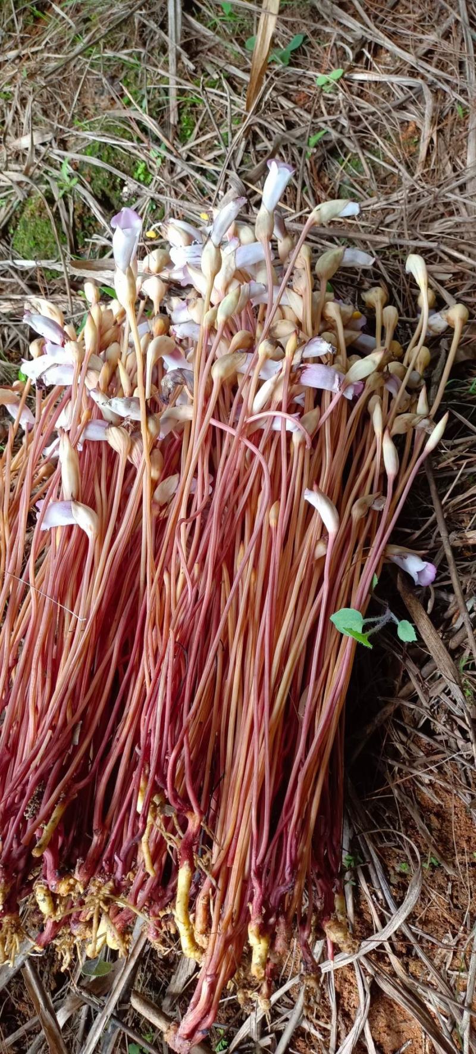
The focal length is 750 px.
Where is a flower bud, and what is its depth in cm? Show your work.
Pixel: (68, 468)
Edges: (65, 432), (72, 498)
Size in the image = sqrt((72 - 65)^2 + (498 - 432)^2) = 66 px
Physical size: about 3.1 cm
Depth = focal length * physical size / size in the image = 750 * 3.1 / 66 = 35.2 cm
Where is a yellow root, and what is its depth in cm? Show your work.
Pixel: (184, 915)
Edges: (182, 863), (190, 958)
Size in the image = sqrt((190 - 182)^2 + (958 - 863)^2) = 95 px
Physical size: about 3.7 cm
Depth = focal length * physical size / size in the image = 750 * 3.7 / 95 = 29.2 cm
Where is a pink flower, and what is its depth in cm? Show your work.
Pixel: (125, 237)
Edges: (122, 270), (128, 209)
Size in the image = sqrt((128 - 122)^2 + (270 - 209)^2) = 61 px
Physical size: about 3.0 cm
Depth = focal length * physical size / size in the image = 750 * 3.0 / 61 = 36.9 cm
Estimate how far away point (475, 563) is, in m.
0.382
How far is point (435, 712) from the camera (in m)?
0.382
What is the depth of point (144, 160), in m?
0.508
